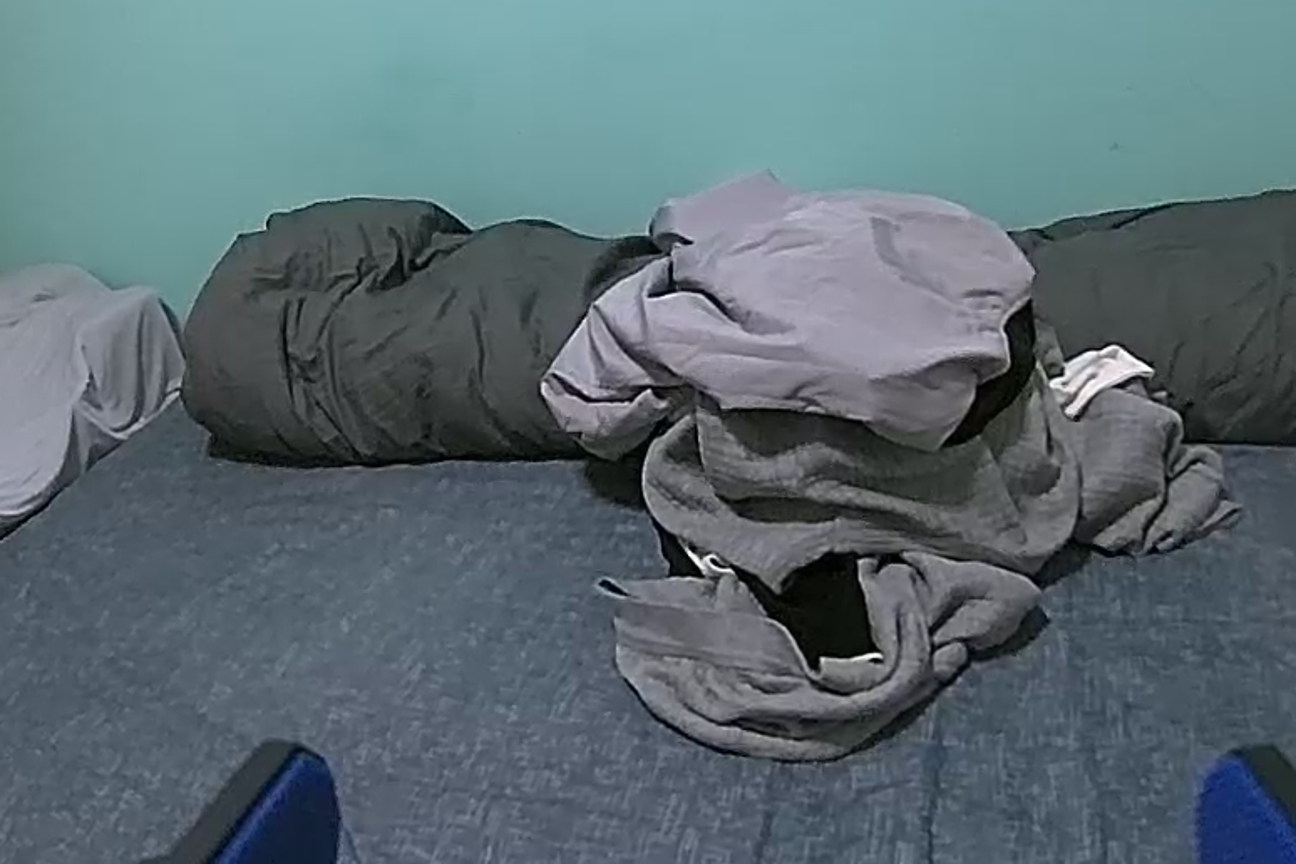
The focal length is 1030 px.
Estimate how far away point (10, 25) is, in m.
1.377
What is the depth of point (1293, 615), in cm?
76.7
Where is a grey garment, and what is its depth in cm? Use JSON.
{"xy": [710, 667], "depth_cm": 74.0}
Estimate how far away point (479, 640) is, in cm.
83.9
